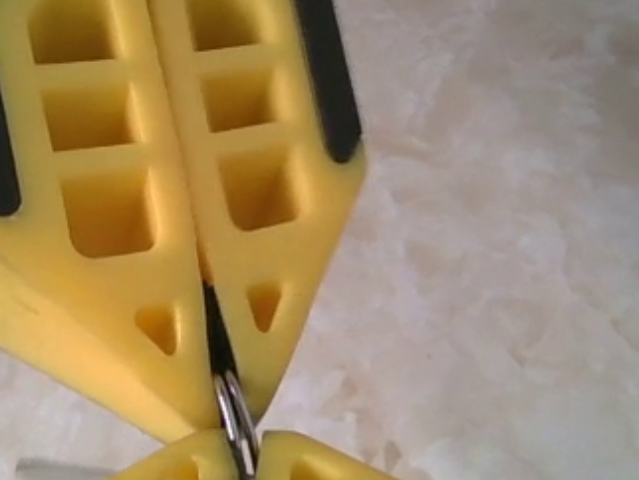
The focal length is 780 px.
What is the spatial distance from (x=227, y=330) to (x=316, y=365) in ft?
0.944

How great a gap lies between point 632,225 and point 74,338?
0.339 meters

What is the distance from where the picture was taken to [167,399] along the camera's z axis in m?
0.092

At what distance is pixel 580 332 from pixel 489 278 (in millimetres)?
48

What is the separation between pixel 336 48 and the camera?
104 millimetres

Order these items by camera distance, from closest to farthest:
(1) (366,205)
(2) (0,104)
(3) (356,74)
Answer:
1. (2) (0,104)
2. (1) (366,205)
3. (3) (356,74)

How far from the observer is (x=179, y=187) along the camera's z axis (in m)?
0.093

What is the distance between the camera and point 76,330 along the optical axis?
89 mm

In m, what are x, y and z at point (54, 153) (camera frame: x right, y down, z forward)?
(-0.031, -0.010, 0.088)

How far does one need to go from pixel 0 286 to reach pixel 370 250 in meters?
0.326

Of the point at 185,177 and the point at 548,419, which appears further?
the point at 548,419

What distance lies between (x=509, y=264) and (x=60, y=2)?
320 millimetres

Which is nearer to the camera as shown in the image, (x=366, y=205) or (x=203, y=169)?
(x=203, y=169)

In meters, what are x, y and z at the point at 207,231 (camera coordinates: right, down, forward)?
(-0.014, -0.001, 0.094)

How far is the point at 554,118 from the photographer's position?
42.9 cm

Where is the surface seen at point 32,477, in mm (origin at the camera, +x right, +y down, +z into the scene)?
(-140, 116, 378)

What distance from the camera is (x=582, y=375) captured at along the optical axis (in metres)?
0.346

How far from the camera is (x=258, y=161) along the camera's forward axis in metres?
0.100

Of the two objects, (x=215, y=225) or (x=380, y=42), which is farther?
(x=380, y=42)

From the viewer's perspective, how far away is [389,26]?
50.5 cm

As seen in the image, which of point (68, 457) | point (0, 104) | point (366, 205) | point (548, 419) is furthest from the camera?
point (366, 205)

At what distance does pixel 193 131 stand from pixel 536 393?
28.3 cm

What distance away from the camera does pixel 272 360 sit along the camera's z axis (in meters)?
0.097
